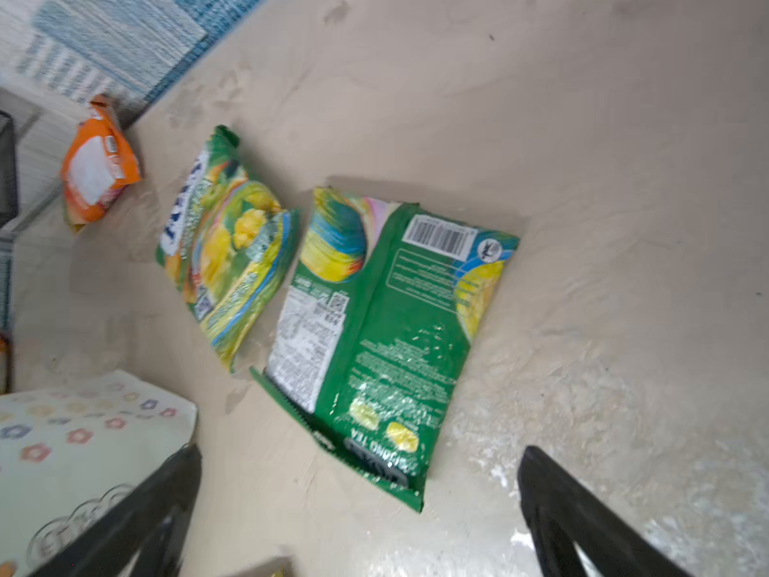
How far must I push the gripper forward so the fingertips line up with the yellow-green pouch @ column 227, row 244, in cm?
16.4 cm ahead.
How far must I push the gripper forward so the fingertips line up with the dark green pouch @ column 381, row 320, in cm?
9.6 cm ahead.
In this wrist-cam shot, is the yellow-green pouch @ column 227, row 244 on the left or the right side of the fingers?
Confirmed: left.
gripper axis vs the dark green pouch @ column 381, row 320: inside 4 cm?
Yes.
